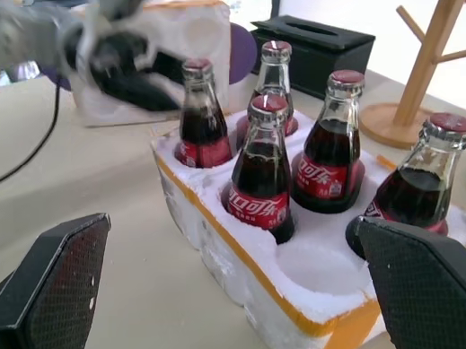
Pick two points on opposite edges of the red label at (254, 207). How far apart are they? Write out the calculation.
Actual span: about 4.7 cm
Opposite edges: (228, 204), (287, 212)
Span in the image = sqrt((287 - 228)^2 + (212 - 204)^2) = 60 px
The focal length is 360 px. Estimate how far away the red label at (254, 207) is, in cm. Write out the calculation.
Distance = focal length * actual span / span in the image = 360 * 4.7 / 60 = 28.2 cm
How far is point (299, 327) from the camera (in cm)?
22.0
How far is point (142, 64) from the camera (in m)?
0.333
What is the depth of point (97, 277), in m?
0.091
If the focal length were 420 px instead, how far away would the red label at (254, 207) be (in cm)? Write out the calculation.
Distance = focal length * actual span / span in the image = 420 * 4.7 / 60 = 32.9 cm
